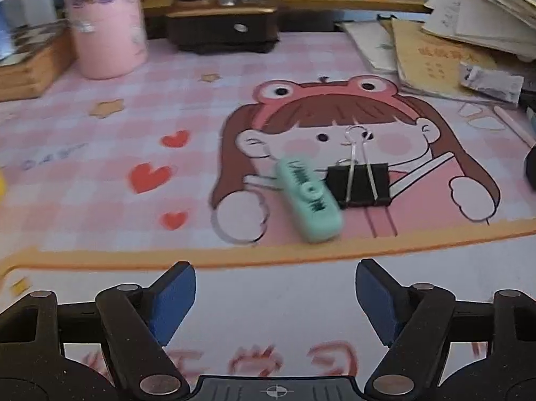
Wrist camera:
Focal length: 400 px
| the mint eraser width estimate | 2.5 cm. |
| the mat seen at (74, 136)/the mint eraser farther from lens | The mat. |
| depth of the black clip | 25.1 cm. |
